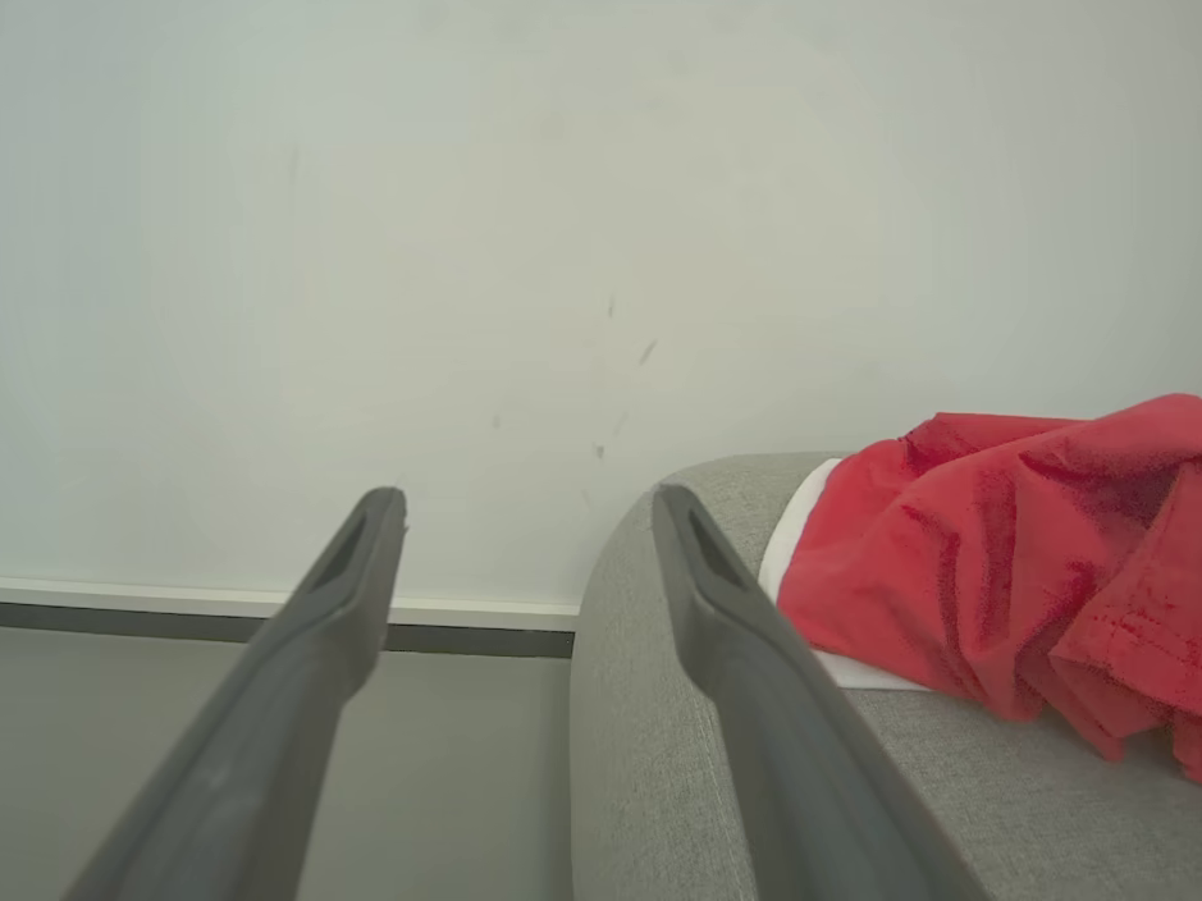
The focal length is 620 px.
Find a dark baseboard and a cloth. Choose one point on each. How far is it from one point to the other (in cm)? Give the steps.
Dark baseboard: pixel (444, 640), depth ≈ 64.5 cm
Cloth: pixel (1098, 566), depth ≈ 16.8 cm
Offset in the image plane ≈ 29.8 cm
Depth offset = 64.5 - 16.8 = 47.7 cm
Straight-line distance = sqrt(offset in the image plane^2 + depth offset^2) = sqrt(29.8^2 + 47.7^2) = 56.2 cm
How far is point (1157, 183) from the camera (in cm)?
41.2
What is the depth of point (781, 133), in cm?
41.0
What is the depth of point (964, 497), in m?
0.212
